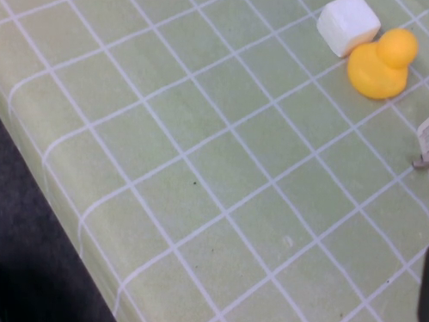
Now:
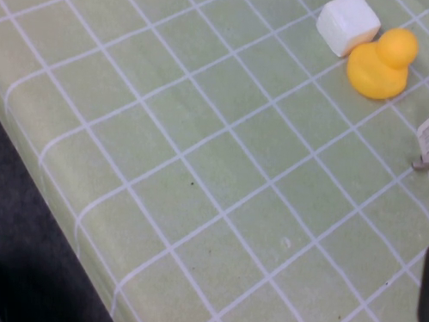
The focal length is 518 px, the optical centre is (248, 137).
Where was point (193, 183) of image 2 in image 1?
[195, 183]
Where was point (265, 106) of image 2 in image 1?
[266, 106]
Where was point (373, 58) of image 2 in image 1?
[373, 58]
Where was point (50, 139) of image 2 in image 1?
[53, 140]
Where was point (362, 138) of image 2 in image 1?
[362, 137]
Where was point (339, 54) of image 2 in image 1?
[339, 55]
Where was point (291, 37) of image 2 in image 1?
[292, 37]
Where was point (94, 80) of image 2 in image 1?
[96, 81]
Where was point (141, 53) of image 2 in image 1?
[143, 54]
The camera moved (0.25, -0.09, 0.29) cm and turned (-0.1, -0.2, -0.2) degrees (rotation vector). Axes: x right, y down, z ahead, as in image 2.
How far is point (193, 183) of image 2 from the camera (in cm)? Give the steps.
Match in image 1: (195, 183)
Lens distortion: small
Corrected for the turn = (195, 183) rotated by (0.1, 0.2, 0.2) degrees = (197, 182)
Disparity in x = 197 - 193 = 4 px, too small to triangulate
Estimated depth ≈ 34.5 cm
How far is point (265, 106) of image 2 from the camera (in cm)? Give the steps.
Match in image 1: (266, 106)
Lens distortion: small
Corrected for the turn = (266, 106) rotated by (0.1, 0.2, 0.2) degrees = (268, 105)
Disparity in x = 268 - 265 = 3 px, too small to triangulate
Estimated depth ≈ 38.4 cm
